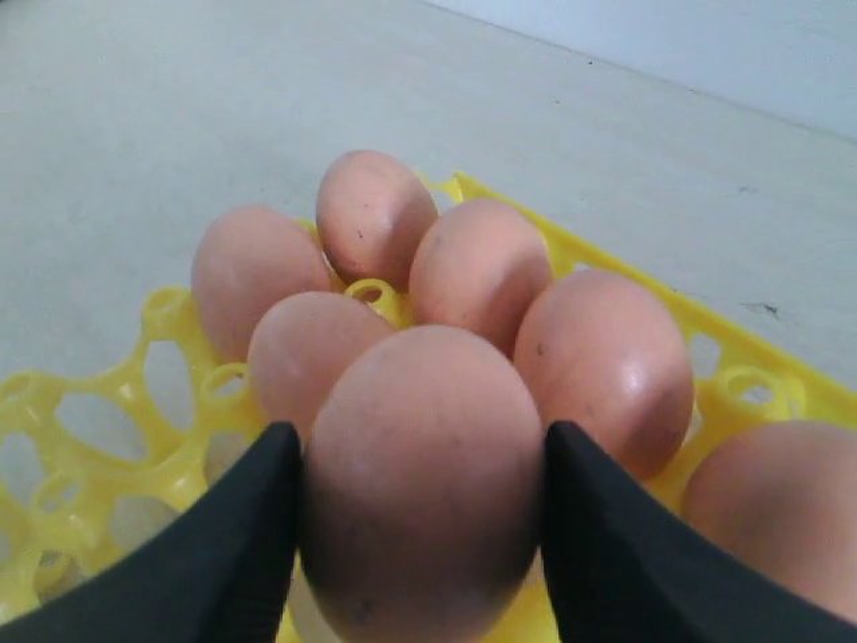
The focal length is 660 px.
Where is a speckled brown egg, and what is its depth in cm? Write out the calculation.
Location: (257, 257)
Edges: (199, 315), (305, 228)
Span in the image = √((305 − 199)² + (315 − 228)²) = 137 px
True span ≈ 4.3 cm
Distance from the camera = focal length × true span / span in the image = 660 × 4.3 / 137 = 20.7 cm
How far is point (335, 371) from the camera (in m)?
0.159
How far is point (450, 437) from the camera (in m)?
0.097
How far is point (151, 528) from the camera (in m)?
0.208
